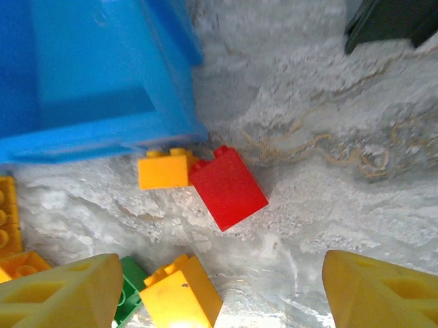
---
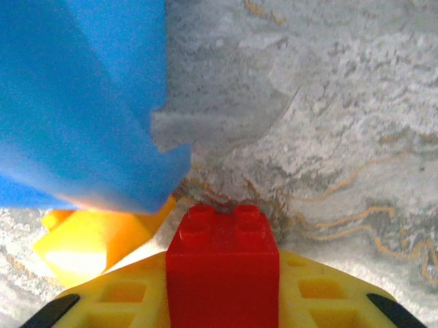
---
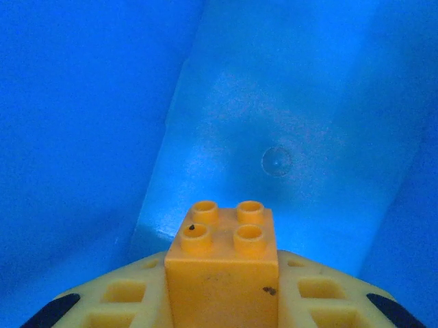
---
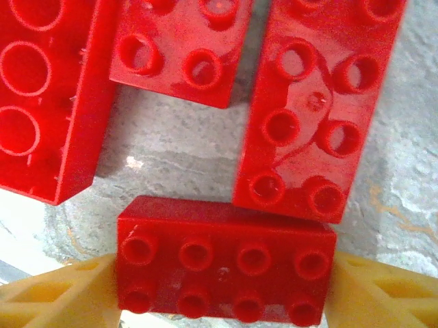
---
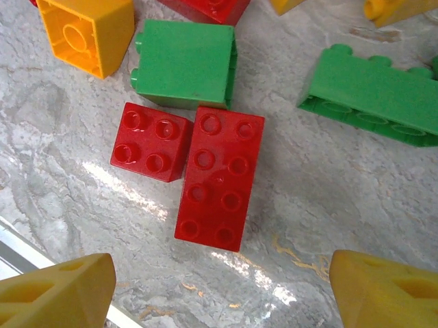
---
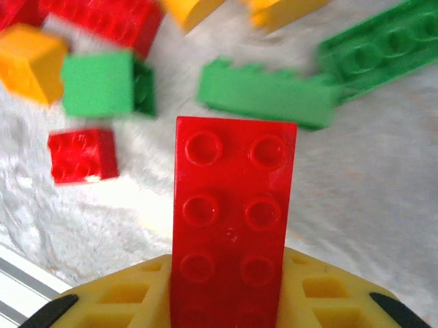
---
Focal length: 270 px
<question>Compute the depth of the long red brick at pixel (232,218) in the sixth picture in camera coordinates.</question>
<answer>Around 69 millimeters.</answer>
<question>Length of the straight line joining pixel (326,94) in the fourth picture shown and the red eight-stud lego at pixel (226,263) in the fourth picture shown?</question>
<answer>Around 54 millimeters.</answer>
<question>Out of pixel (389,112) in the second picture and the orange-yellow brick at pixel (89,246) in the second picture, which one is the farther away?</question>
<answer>Pixel (389,112) in the second picture.</answer>
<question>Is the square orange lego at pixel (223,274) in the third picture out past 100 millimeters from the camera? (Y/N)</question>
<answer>N.</answer>
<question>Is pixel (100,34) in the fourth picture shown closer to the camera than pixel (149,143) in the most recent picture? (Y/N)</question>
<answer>Y.</answer>
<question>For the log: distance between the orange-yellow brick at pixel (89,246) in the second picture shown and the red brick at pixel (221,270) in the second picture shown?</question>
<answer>Around 37 millimeters.</answer>
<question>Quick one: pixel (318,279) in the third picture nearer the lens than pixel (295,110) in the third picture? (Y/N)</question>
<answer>Y.</answer>
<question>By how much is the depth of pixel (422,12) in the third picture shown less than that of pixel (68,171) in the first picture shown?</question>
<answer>80 millimeters.</answer>
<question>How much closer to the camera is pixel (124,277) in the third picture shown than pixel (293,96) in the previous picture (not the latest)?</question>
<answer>65 millimeters.</answer>
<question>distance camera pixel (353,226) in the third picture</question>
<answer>Around 143 millimeters.</answer>
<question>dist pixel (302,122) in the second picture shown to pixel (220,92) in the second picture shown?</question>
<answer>Around 31 millimeters.</answer>
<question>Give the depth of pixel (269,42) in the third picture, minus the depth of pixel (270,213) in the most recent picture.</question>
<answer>70 millimeters.</answer>
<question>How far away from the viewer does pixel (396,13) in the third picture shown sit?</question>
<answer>Around 131 millimeters.</answer>
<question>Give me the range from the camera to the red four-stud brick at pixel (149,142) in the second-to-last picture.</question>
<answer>Around 126 millimeters.</answer>
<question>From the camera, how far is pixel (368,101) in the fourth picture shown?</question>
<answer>Around 68 millimeters.</answer>
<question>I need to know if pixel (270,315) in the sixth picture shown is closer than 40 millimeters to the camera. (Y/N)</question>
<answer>N.</answer>
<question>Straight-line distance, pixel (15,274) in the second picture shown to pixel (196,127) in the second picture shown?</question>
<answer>Around 102 millimeters.</answer>
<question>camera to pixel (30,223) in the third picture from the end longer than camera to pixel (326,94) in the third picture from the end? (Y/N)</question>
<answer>Y.</answer>
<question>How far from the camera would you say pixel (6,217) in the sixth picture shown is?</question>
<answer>Around 187 millimeters.</answer>
